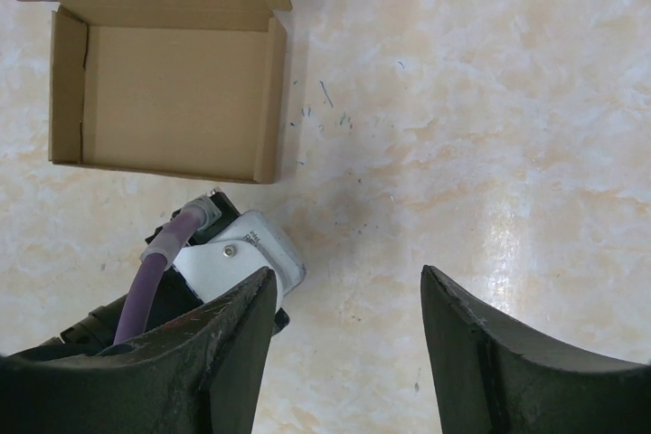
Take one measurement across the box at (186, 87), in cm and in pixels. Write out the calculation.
True span ≈ 20.6 cm
Edges: (50, 80), (281, 92)
Span in pixels = sqrt((281 - 50)^2 + (92 - 80)^2) = 231 px
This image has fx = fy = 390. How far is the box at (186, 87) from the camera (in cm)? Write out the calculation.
Depth = focal length * true span / span in pixels = 390 * 20.6 / 231 = 34.8 cm
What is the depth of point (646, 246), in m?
0.30
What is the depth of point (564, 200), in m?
0.31
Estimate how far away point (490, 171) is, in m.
0.31
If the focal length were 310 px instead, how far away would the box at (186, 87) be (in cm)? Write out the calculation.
Depth = focal length * true span / span in pixels = 310 * 20.6 / 231 = 27.6 cm
